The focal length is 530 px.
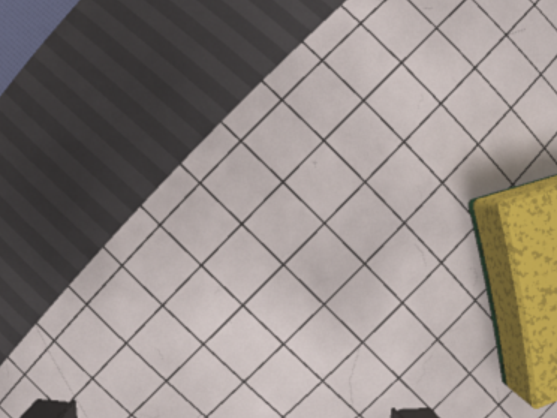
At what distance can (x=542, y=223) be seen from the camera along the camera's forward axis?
0.200 meters

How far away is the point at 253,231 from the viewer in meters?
0.233

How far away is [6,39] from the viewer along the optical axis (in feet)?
3.547

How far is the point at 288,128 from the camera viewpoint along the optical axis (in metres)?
0.232

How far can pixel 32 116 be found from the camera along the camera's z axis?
0.752 ft

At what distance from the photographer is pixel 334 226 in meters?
0.234

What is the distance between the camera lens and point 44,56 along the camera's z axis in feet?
0.749

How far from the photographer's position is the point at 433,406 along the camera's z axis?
0.238 meters
